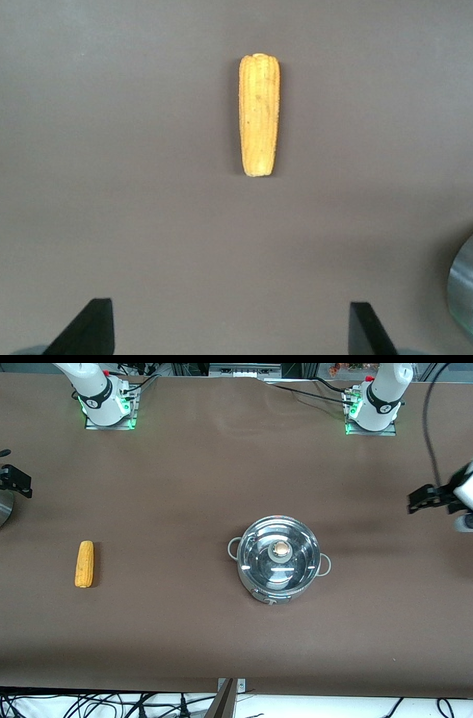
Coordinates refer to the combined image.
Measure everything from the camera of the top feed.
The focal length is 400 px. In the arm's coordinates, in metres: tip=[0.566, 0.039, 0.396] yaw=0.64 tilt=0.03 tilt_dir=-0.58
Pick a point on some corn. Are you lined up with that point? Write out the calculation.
Corn: pixel (259, 116)
Where the gripper would land: (247, 169)
Gap right in the picture ≈ 0.017 m
Gap up in the picture ≈ 0.068 m
Picture right, in the arm's axes = (cos(yaw), sin(yaw)) = (cos(0.64), sin(0.64)) = (0.802, 0.597)
Picture up, in the arm's axes = (-sin(yaw), cos(yaw)) = (-0.597, 0.802)
Move = gap right * picture right + gap up * picture up = 0.017 * (0.802, 0.597) + 0.068 * (-0.597, 0.802) = (-0.027, 0.065) m
Target = tip + move = (0.566, 0.039) + (-0.027, 0.065) = (0.539, 0.104) m
Length of the move = sqrt((-0.027)^2 + 0.065^2) = 0.070 m
Lined up (within 0.02 m)? 0.070 >= 0.02, so no
